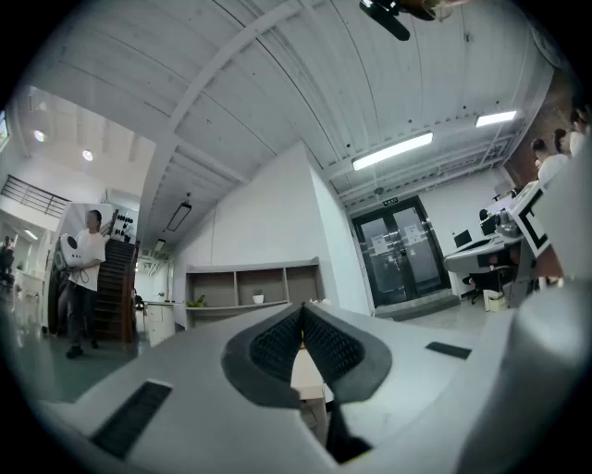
The z-distance from the camera to the point at (402,155) is 6.5ft.
The camera sees the point at (248,168) at a depth of 6.5ft.
Relative to the camera, the point at (237,313) sits at a depth of 2.6ft.
In this photo, of the point at (175,256) and the point at (306,116), the more distant one is the point at (175,256).
The camera depth at the point at (326,164) is 7.1ft.
In camera coordinates, the point at (358,214) has a depth of 12.0ft.
A string stretched from the point at (248,168) to the point at (402,155) would measure 8.8ft.
